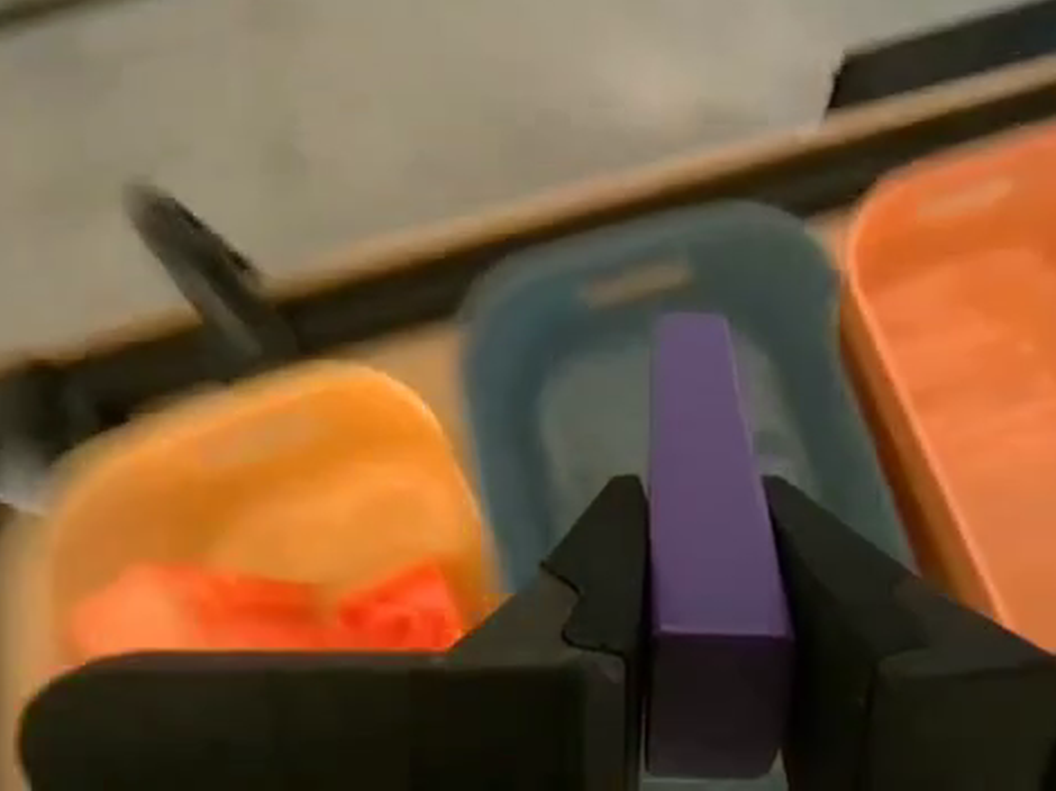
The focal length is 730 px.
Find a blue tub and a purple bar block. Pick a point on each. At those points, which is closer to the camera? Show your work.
Blue tub: at (580, 340), depth ≈ 23.8 cm
Purple bar block: at (695, 468), depth ≈ 9.9 cm
Depths: 9.9 < 23.8
Answer: purple bar block
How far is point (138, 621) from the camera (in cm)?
17.2
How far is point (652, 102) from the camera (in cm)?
120.3
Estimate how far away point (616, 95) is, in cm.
121.1
